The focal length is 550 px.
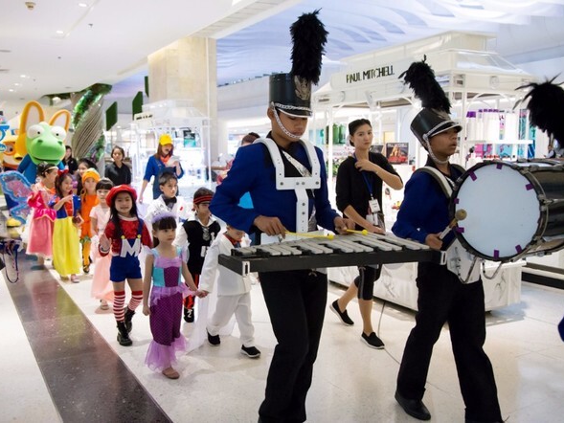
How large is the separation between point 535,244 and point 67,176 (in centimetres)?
531

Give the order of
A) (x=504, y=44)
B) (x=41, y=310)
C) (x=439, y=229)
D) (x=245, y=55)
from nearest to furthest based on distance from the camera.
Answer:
1. (x=439, y=229)
2. (x=41, y=310)
3. (x=504, y=44)
4. (x=245, y=55)

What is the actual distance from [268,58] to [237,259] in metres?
15.7

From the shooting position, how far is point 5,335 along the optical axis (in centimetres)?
422

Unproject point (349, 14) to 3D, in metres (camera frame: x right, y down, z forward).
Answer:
(1.37, -3.97, 11.12)

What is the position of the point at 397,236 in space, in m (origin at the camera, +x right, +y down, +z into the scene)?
(0.54, 0.12, 2.58)

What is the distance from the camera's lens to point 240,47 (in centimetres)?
1492

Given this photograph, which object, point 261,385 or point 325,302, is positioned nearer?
point 325,302

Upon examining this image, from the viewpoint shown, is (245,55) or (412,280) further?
(245,55)

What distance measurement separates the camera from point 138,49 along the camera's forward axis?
11294mm

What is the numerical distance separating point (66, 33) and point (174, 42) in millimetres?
2110

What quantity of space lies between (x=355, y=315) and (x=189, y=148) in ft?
17.8

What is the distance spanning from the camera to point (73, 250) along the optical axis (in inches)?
237

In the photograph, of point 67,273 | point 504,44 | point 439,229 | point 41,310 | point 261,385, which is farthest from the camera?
point 504,44

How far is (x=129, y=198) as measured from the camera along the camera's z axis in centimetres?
400

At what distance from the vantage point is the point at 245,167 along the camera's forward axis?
7.78 feet

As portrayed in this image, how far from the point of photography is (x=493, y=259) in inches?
84.6

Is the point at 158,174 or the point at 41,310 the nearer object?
the point at 41,310

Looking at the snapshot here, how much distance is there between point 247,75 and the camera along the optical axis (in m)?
20.7

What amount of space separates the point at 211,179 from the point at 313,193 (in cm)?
762

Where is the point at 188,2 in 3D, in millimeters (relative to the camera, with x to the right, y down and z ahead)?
(-1335, -2976, 7847)

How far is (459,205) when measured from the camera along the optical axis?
2.31 meters

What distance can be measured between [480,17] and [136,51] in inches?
271
